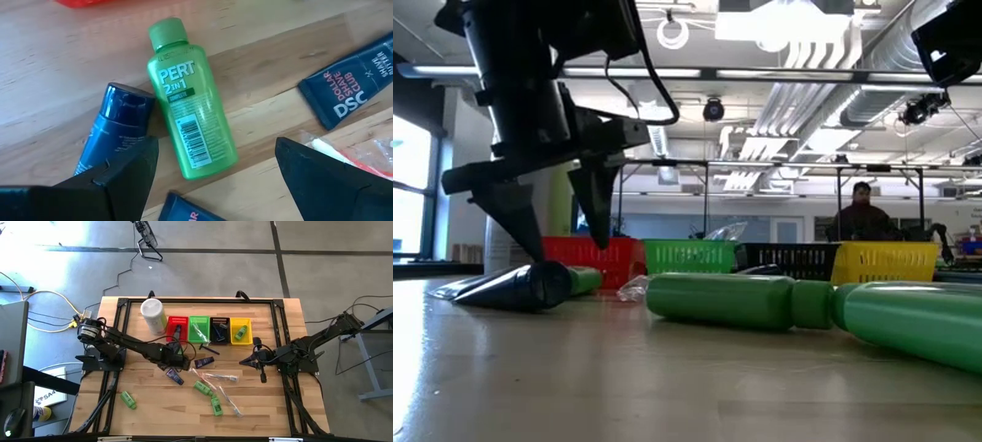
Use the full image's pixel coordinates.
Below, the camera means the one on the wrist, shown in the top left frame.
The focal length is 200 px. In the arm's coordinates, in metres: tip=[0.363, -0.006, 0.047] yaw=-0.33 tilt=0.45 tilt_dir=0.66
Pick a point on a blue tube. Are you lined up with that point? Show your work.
Blue tube: pixel (113, 125)
Going straight down, the gripper lands at: (212, 145)
Offset right in the picture: about -0.054 m
Offset up in the picture: about 0.011 m
Picture right, in the arm's axes = (cos(yaw), sin(yaw)) = (cos(-0.33), sin(-0.33)) = (0.946, -0.324)
Picture up, in the arm's axes = (-sin(yaw), cos(yaw)) = (0.324, 0.946)
Move = offset right * picture right + offset up * picture up = -0.054 * (0.946, -0.324) + 0.011 * (0.324, 0.946) = (-0.048, 0.028) m
Target = tip + move = (0.363, -0.006) + (-0.048, 0.028) = (0.315, 0.022) m
Length of the move = sqrt((-0.048)^2 + 0.028^2) = 0.056 m
Lined up (within 0.02 m)? 0.056 >= 0.02, so no
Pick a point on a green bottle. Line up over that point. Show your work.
Green bottle: pixel (191, 110)
Going straight down, the gripper lands at: (212, 145)
Offset right in the picture: about -0.012 m
Offset up in the picture: about 0.020 m
Picture right, in the arm's axes = (cos(yaw), sin(yaw)) = (cos(-0.33), sin(-0.33)) = (0.946, -0.324)
Picture up, in the arm's axes = (-sin(yaw), cos(yaw)) = (0.324, 0.946)
Move = offset right * picture right + offset up * picture up = -0.012 * (0.946, -0.324) + 0.020 * (0.324, 0.946) = (-0.005, 0.023) m
Target = tip + move = (0.363, -0.006) + (-0.005, 0.023) = (0.358, 0.017) m
Length of the move = sqrt((-0.005)^2 + 0.023^2) = 0.024 m
Lined up before moving (within 0.02 m)? 0.024 >= 0.02, so no
